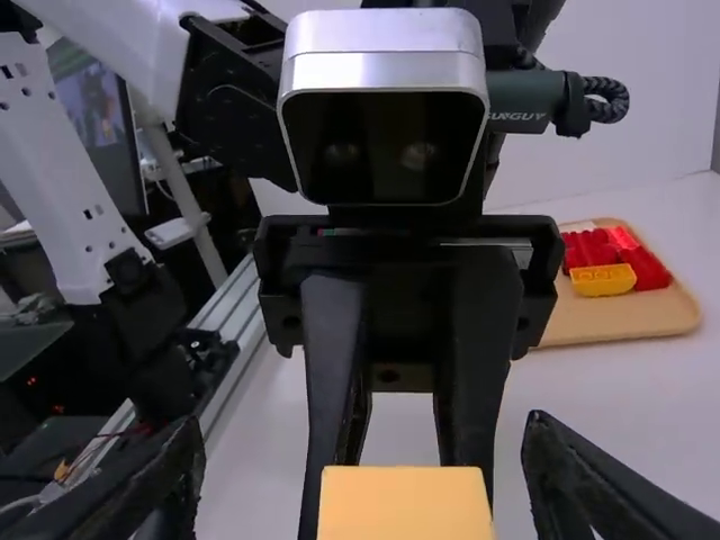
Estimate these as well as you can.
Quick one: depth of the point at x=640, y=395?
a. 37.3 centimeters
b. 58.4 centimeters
a

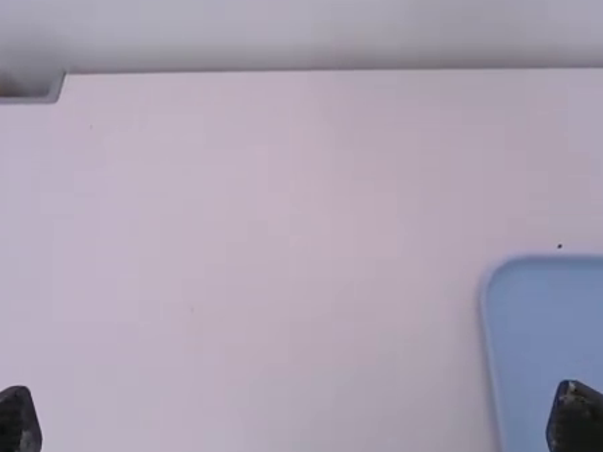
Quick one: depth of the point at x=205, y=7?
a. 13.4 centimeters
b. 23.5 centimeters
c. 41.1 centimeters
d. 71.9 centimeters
c

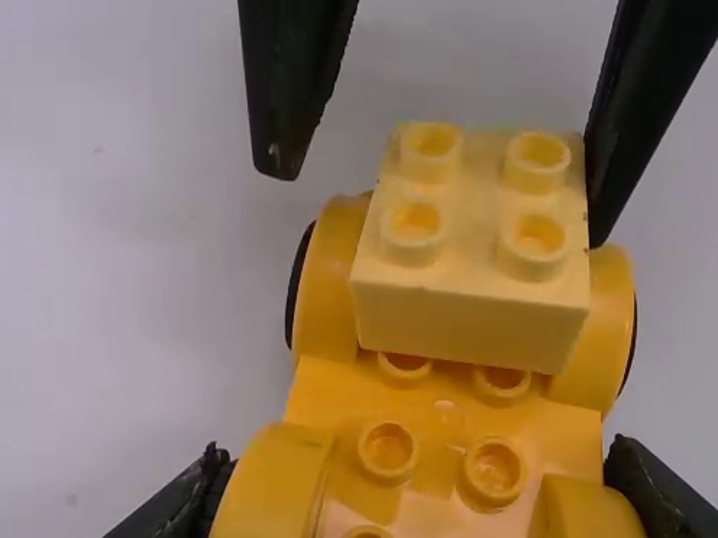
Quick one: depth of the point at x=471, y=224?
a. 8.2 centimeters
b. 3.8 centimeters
a

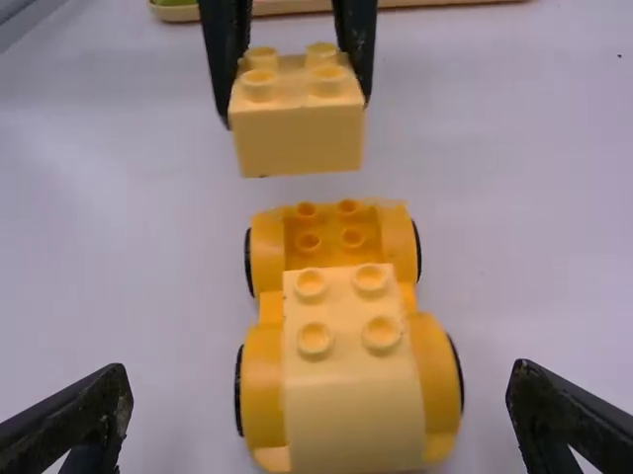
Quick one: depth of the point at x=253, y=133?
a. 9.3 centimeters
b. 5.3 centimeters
a

